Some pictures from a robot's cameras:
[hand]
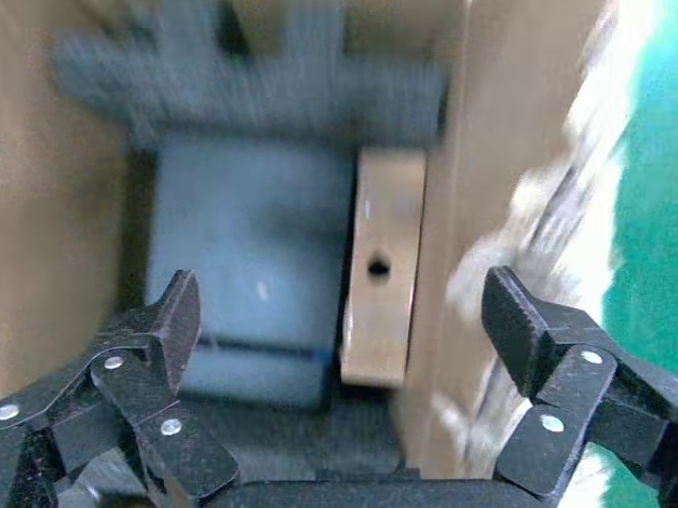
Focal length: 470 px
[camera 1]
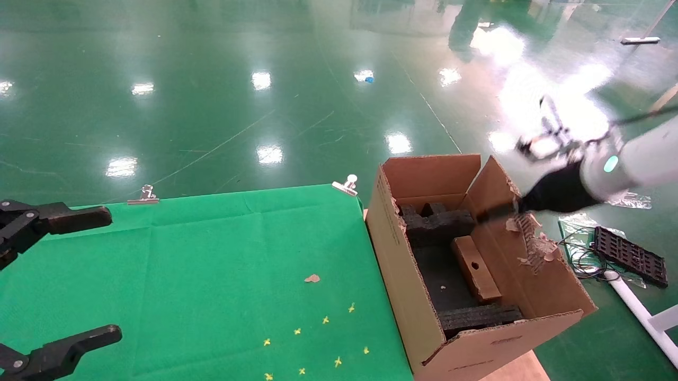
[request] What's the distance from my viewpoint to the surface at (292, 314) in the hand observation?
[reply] The depth of the surface at (292, 314) in the hand observation is 457 mm.
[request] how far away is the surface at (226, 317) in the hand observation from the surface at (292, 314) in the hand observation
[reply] The surface at (292, 314) in the hand observation and the surface at (226, 317) in the hand observation are 66 mm apart.
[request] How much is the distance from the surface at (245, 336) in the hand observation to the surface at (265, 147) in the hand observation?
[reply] The Euclidean distance from the surface at (245, 336) in the hand observation to the surface at (265, 147) in the hand observation measures 183 mm.
